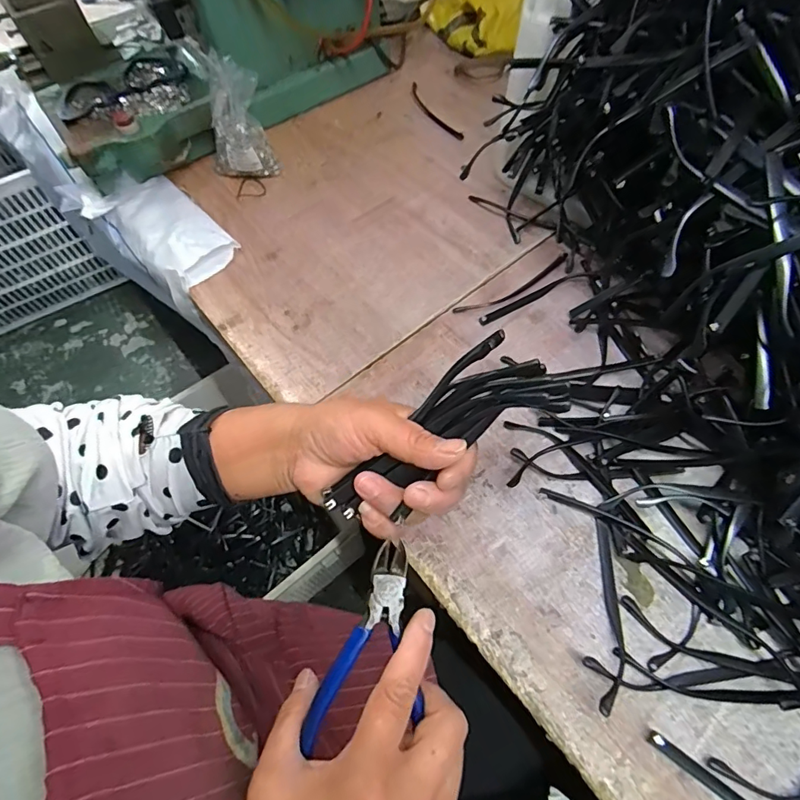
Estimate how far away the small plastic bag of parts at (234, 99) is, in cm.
53.6
